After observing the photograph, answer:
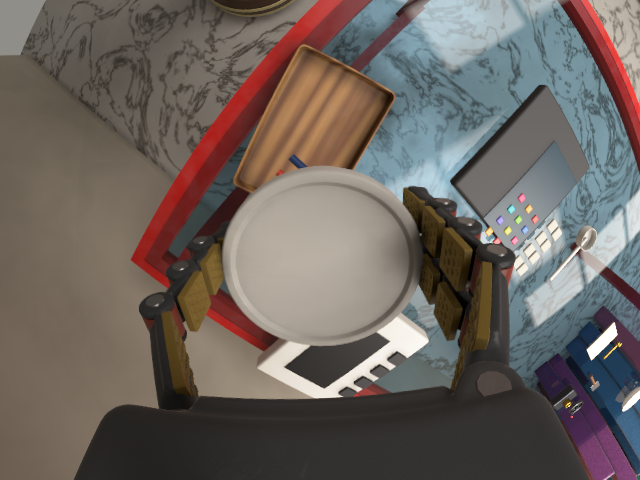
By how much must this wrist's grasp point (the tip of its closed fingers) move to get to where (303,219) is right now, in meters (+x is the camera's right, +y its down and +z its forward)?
(-0.008, -0.008, -0.030)

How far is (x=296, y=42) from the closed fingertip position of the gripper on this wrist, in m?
0.504

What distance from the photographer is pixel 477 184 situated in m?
0.588

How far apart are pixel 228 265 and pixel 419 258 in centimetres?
9.3

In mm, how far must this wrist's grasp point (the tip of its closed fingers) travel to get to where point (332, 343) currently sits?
61

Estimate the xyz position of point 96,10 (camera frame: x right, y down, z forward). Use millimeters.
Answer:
(-1277, -1311, 1098)

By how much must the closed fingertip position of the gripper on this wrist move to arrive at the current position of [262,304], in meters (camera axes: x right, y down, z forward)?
(-0.031, 0.036, -0.009)

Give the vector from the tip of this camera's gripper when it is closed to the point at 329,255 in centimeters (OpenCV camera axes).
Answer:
(0.4, 0.9, -2.2)

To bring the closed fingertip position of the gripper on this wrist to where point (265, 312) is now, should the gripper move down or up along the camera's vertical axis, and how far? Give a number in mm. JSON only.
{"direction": "down", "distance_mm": 41}

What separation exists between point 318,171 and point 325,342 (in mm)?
96

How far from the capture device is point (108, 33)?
117.5 centimetres

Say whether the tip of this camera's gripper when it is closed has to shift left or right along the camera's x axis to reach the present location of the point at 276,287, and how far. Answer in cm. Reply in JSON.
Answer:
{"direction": "left", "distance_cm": 2.3}

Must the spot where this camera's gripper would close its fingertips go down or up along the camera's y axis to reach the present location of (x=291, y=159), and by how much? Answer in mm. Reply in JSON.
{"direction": "up", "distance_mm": 134}

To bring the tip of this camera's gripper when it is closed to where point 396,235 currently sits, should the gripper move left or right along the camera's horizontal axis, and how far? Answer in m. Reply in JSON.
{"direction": "right", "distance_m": 0.035}

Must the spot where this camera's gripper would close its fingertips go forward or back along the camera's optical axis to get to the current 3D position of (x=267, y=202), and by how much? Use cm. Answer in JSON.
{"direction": "back", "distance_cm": 3.3}

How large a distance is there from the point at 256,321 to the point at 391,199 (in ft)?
0.313

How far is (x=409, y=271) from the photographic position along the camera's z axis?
0.495 feet

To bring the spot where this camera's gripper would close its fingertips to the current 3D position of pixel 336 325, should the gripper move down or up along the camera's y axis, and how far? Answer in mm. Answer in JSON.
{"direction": "down", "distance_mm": 49}

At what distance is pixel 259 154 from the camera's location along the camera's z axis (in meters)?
0.592

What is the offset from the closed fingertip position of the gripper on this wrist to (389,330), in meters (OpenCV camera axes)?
(0.162, 0.214, 0.528)
